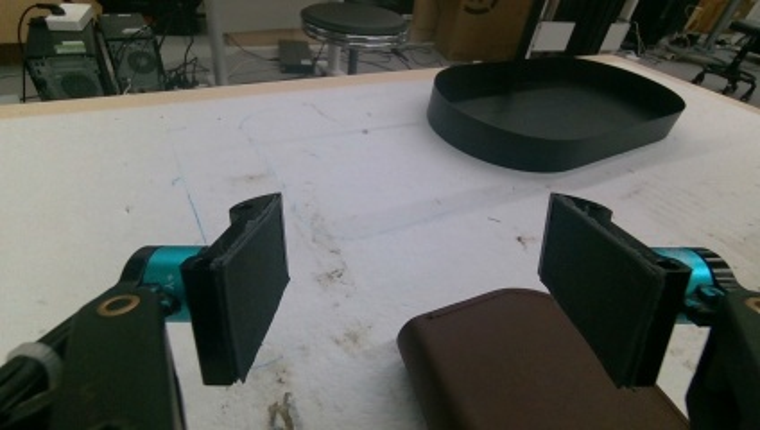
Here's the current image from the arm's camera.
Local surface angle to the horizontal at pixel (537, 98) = 1 deg
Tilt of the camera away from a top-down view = 51 deg
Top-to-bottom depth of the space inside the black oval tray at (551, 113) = 0.029 m
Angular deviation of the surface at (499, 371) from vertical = 89 deg
